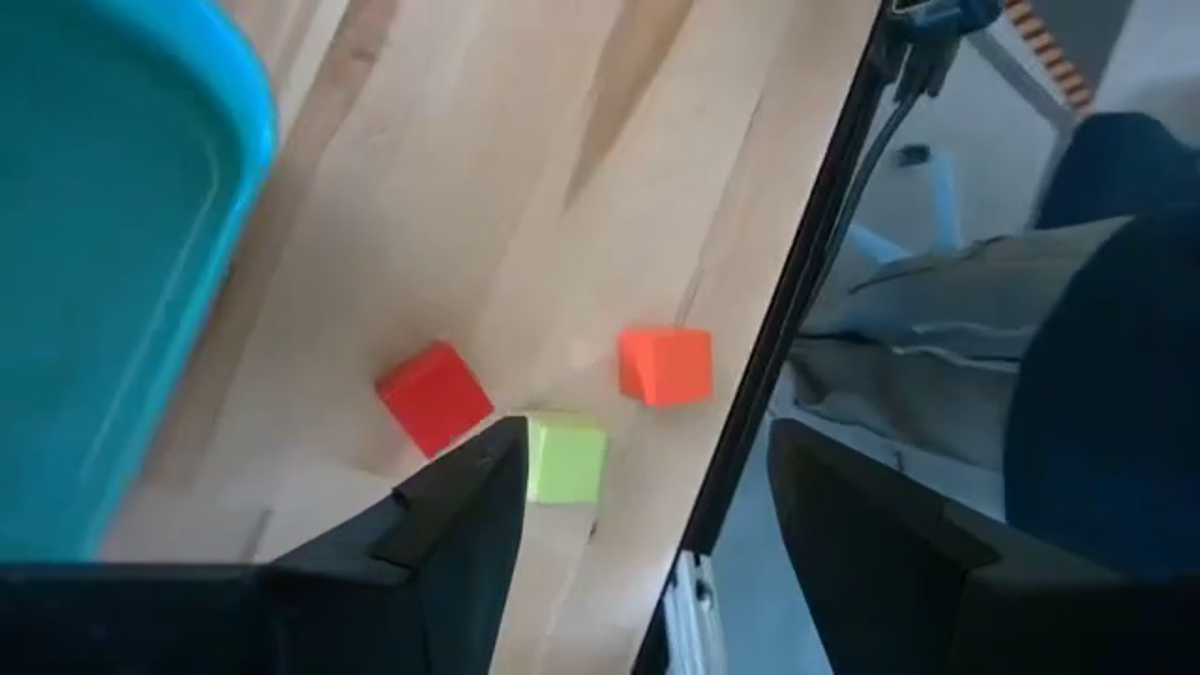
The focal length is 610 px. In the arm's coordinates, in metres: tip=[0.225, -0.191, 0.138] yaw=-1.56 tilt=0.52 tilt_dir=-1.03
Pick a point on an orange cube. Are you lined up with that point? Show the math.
Orange cube: pixel (668, 366)
Spot straight below the gripper: (463, 357)
Offset right in the picture ≈ 0.081 m
Offset up in the picture ≈ -0.006 m
Picture right, in the arm's axes = (cos(yaw), sin(yaw)) = (cos(-1.56), sin(-1.56)) = (0.011, -1.000)
Picture up, in the arm's axes = (-sin(yaw), cos(yaw)) = (1.000, 0.011)
Move = offset right × picture right + offset up × picture up = 0.081 × (0.011, -1.000) + (-0.006) × (1.000, 0.011) = (-0.005, -0.081) m
New position = tip + move = (0.225, -0.191) + (-0.005, -0.081) = (0.220, -0.272) m
Length of the move = √((-0.005)² + (-0.081)²) = 0.081 m
Lined up (within 0.02 m)? 0.081 ≥ 0.02, so no
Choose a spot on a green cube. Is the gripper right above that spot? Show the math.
Green cube: pixel (565, 460)
Spot straight below the gripper: (463, 357)
Offset right in the picture ≈ 0.032 m
Offset up in the picture ≈ -0.039 m
Picture right, in the arm's axes = (cos(yaw), sin(yaw)) = (cos(-1.56), sin(-1.56)) = (0.011, -1.000)
Picture up, in the arm's axes = (-sin(yaw), cos(yaw)) = (1.000, 0.011)
Move = offset right × picture right + offset up × picture up = 0.032 × (0.011, -1.000) + (-0.039) × (1.000, 0.011) = (-0.039, -0.032) m
New position = tip + move = (0.225, -0.191) + (-0.039, -0.032) = (0.186, -0.223) m
Length of the move = √((-0.039)² + (-0.032)²) = 0.050 m
Lined up (within 0.02 m)? 0.050 ≥ 0.02, so no
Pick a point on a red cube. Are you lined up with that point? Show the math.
Red cube: pixel (435, 396)
Spot straight below the gripper: (463, 357)
Offset right in the picture ≈ -0.016 m
Offset up in the picture ≈ -0.010 m
Picture right, in the arm's axes = (cos(yaw), sin(yaw)) = (cos(-1.56), sin(-1.56)) = (0.011, -1.000)
Picture up, in the arm's axes = (-sin(yaw), cos(yaw)) = (1.000, 0.011)
Move = offset right × picture right + offset up × picture up = -0.016 × (0.011, -1.000) + (-0.010) × (1.000, 0.011) = (-0.010, 0.016) m
New position = tip + move = (0.225, -0.191) + (-0.010, 0.016) = (0.215, -0.175) m
Length of the move = √((-0.010)² + 0.016²) = 0.019 m
Lined up (within 0.02 m)? 0.019 < 0.02, so yes
